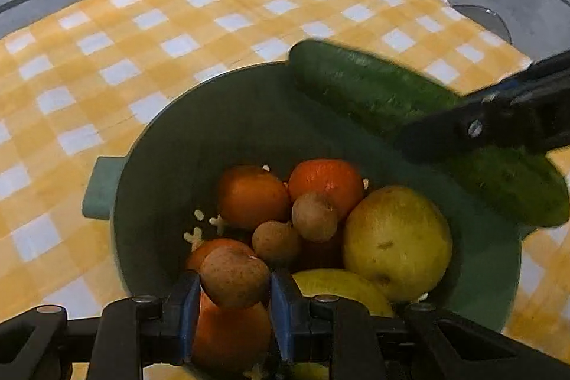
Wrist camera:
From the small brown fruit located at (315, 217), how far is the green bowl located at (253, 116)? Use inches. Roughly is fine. 3
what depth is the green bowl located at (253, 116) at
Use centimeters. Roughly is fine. 26
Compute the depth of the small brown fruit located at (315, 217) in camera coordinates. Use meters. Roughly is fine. 0.23
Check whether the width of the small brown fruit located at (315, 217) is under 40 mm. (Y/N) Y.
